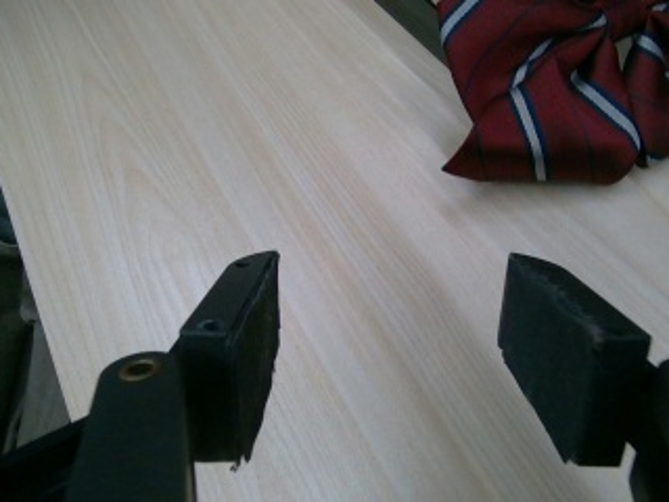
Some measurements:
What is the Euclidean distance between the surface at [371, 348] and the surface at [134, 346]? Tell me briefly.
=> Roughly 4.2 in.
Which is closest to the camera between the surface at [86, 408] and the surface at [316, 53]? Answer in a sentence.
=> The surface at [86, 408] is nearer.
For this image, determine the depth of the surface at [371, 348]. Tell me briefly.
=> About 7.1 in from the camera.
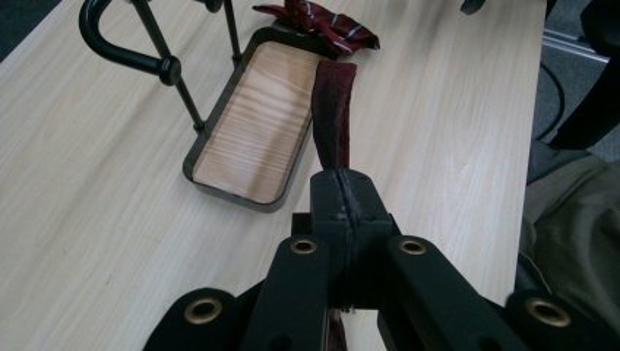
What is the Euclidean distance between the surface at [563, 246] and the surface at [293, 285]? Tell me briefly.
=> Roughly 15.5 in.
Which is closest to the camera between the surface at [299, 265] and the surface at [513, 192]? Answer in a sentence.
=> The surface at [299, 265] is nearer.
For this image, determine the depth of the surface at [342, 48]. Tell me briefly.
=> About 13.0 in from the camera.
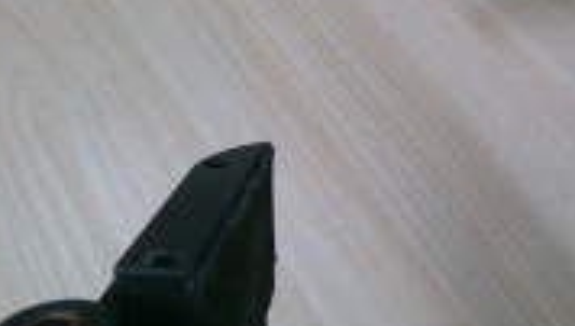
What is the Euclidean distance between the surface at [282, 250] and the surface at [130, 82]? Tell me briefly.
=> Roughly 2.8 in.
For this image, determine the depth of the surface at [276, 305]. Tell me briefly.
=> About 6.9 in from the camera.
